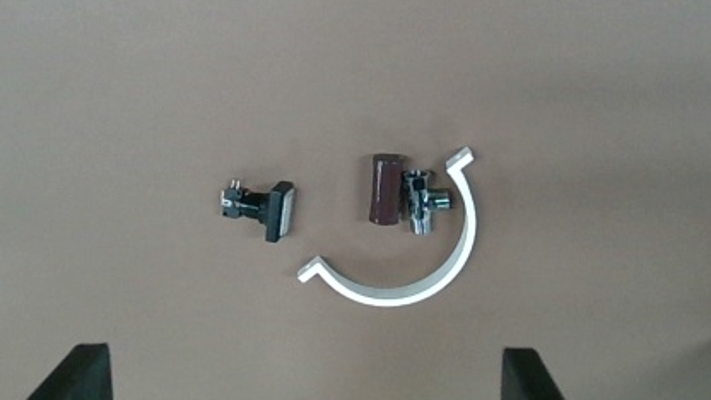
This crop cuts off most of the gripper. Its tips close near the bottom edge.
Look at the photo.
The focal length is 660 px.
The brown cylinder @ [385, 207] is positioned to the gripper's right.
Projected onto the approach axis, the distance from the fingertips to the brown cylinder @ [385, 207] comes to 431 mm.
